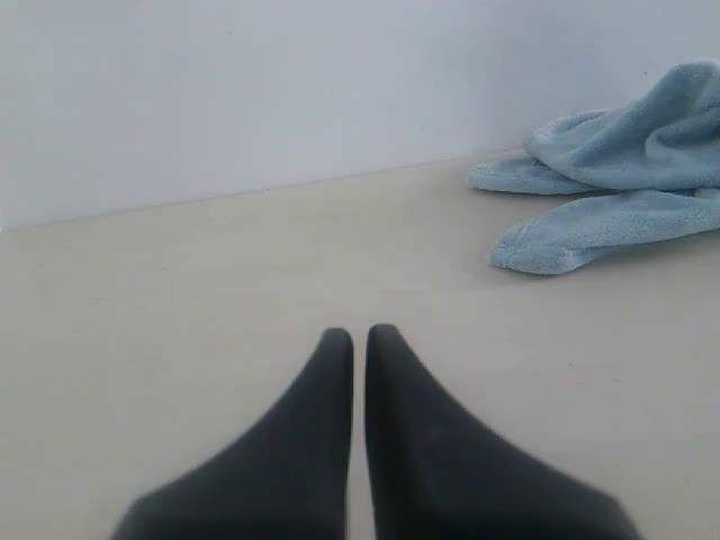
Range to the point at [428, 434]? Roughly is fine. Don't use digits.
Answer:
Seven centimetres
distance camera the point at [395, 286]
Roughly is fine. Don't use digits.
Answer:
Forty-seven centimetres
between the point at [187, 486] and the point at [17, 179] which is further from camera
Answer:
The point at [17, 179]
